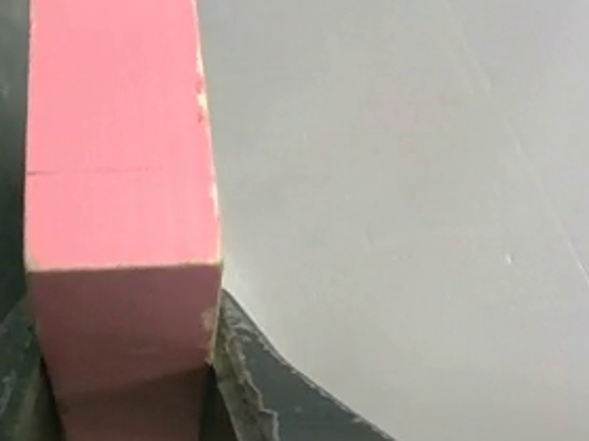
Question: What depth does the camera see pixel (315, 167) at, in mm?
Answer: 700 mm

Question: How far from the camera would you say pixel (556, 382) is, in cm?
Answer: 65.9 cm

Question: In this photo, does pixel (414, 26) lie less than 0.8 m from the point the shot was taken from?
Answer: yes

